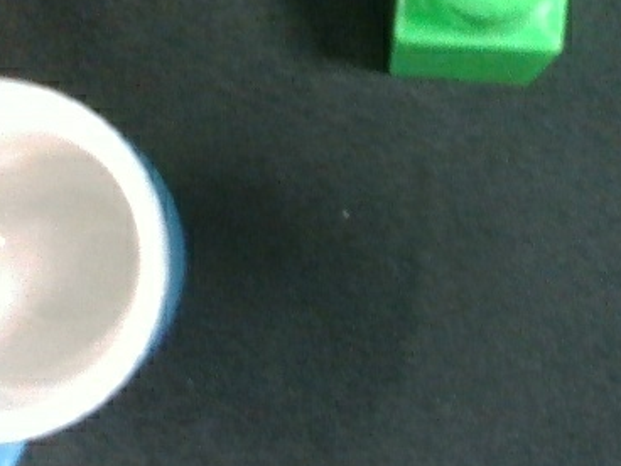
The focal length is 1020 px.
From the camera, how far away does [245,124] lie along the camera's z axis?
8.99 inches

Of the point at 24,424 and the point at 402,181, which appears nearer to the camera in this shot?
the point at 24,424

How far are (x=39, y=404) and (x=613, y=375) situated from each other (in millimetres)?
122

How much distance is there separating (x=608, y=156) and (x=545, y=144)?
0.55 inches

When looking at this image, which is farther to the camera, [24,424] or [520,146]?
[520,146]

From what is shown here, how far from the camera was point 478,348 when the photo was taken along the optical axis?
0.226 metres

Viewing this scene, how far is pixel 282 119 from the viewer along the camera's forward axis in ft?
0.748

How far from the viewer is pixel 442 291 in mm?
226

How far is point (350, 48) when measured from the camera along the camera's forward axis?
0.227 metres

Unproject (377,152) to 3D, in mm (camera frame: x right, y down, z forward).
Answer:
(15, -18, 227)

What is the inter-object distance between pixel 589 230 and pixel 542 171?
0.055ft

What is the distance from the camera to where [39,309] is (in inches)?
8.80

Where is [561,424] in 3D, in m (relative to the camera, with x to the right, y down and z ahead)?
(0.055, 0.042, 0.224)

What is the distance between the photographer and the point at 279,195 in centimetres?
22.8

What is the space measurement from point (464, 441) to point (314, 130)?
7.7 centimetres

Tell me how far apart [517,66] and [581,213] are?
0.129 feet

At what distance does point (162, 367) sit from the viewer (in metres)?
0.230

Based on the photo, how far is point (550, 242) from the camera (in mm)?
224

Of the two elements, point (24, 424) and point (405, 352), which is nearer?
point (24, 424)

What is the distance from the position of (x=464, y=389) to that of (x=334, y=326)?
0.032 m

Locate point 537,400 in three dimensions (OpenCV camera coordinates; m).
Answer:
(0.050, 0.037, 0.225)
